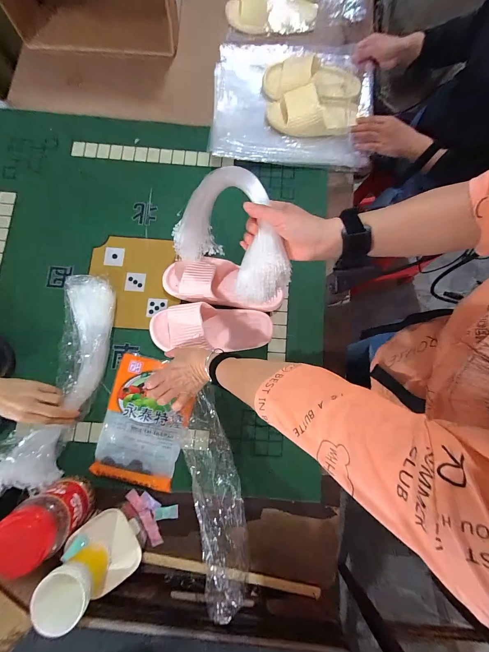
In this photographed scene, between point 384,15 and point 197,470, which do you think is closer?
point 197,470

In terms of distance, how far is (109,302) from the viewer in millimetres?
566

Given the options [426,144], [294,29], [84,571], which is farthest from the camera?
[294,29]

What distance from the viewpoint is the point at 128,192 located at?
627 millimetres

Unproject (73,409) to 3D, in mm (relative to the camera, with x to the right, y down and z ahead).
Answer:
(-346, 169, 529)

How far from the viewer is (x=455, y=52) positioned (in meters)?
0.652

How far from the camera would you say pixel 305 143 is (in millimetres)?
657

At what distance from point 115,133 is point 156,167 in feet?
0.459

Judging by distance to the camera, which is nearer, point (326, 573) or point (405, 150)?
point (326, 573)

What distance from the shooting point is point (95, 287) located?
0.551m

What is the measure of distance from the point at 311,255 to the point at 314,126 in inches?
20.48

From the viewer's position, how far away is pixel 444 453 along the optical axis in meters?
0.159

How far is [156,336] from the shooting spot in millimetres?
564

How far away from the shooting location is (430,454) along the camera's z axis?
0.533 feet

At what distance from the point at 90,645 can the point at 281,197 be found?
36.40 inches

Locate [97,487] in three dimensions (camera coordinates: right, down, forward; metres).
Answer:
(-0.294, 0.323, 0.523)

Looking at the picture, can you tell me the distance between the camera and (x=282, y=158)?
2.119ft

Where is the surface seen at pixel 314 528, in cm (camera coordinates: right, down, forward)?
(14.1, 40.5, 52.2)

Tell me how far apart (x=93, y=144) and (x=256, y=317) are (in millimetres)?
605

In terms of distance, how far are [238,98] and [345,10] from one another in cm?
35.8

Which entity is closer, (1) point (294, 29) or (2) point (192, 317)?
(2) point (192, 317)

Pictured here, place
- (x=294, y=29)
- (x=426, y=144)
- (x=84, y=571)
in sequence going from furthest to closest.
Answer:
1. (x=294, y=29)
2. (x=426, y=144)
3. (x=84, y=571)

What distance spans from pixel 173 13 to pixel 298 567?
4.159ft
